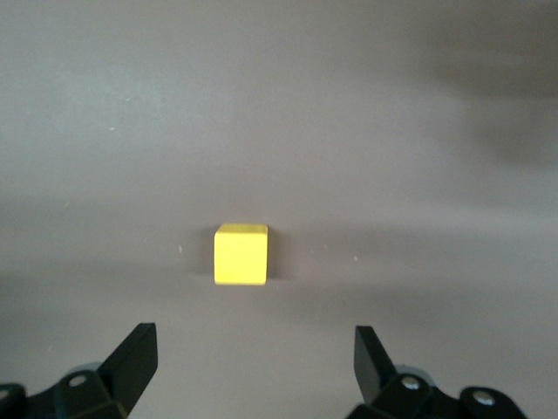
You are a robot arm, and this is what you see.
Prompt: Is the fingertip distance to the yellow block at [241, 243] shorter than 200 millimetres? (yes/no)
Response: yes

